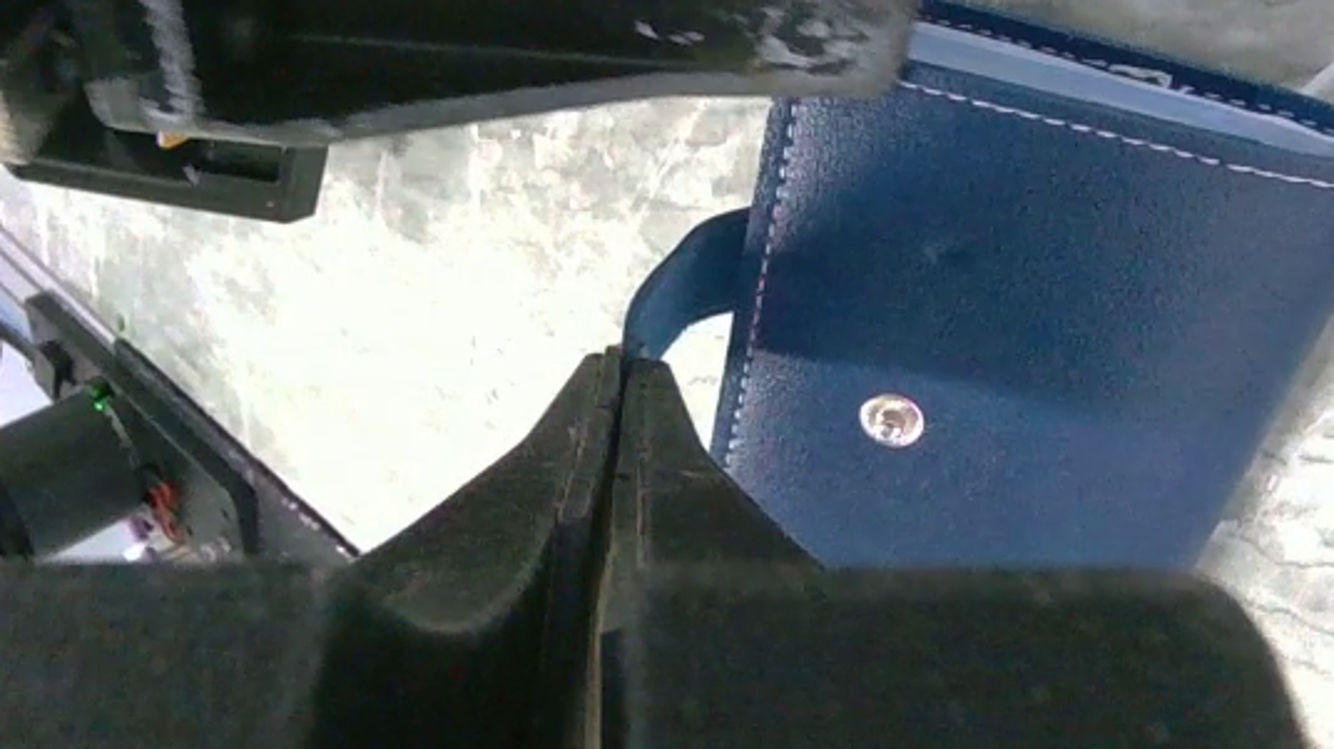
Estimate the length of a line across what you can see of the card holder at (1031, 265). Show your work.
Real size ~ 7.6 cm
Opposite edges: (762, 161), (1266, 432)
Size in the image = sqrt((1266 - 762)**2 + (432 - 161)**2) = 572 px
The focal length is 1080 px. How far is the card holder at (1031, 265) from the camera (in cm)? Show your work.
Distance from the camera = focal length * real size / size in the image = 1080 * 7.6 / 572 = 14.3 cm
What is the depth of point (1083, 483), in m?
0.152
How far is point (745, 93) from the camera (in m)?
0.125
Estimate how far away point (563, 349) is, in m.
0.266
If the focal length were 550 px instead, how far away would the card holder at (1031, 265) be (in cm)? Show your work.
Distance from the camera = focal length * real size / size in the image = 550 * 7.6 / 572 = 7.3 cm
